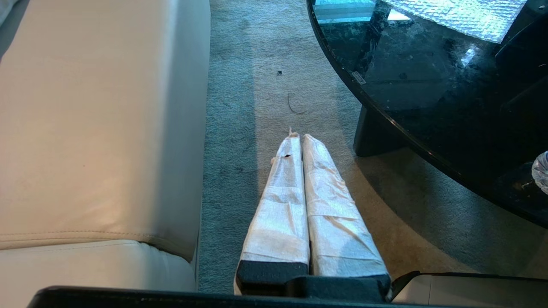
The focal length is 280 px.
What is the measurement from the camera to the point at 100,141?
0.366 metres

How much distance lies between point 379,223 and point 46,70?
2.595ft

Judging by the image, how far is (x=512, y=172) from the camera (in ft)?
1.134

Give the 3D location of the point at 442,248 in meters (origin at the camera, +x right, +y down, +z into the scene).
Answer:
(0.453, 0.243, 0.743)

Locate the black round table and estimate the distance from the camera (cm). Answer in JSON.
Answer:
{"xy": [428, 85], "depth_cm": 40.5}

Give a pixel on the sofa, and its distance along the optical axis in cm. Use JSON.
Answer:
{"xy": [98, 128], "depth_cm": 37.4}

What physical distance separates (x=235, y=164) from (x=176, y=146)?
1.374ft

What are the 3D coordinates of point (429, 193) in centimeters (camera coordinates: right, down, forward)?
(45.7, 10.5, 81.2)

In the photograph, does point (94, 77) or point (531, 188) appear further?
point (94, 77)

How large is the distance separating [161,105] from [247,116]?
1.772 ft

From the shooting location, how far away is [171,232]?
38.9 centimetres

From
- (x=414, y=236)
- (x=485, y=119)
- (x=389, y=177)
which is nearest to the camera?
(x=485, y=119)

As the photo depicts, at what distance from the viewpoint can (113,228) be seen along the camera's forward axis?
326 mm

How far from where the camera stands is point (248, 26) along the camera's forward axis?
1.172 metres

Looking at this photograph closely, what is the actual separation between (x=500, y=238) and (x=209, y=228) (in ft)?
2.624

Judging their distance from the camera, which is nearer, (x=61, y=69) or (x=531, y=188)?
(x=531, y=188)

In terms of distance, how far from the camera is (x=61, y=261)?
11.88 inches

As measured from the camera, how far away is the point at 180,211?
42.4 centimetres

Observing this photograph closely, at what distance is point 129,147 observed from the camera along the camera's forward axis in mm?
369
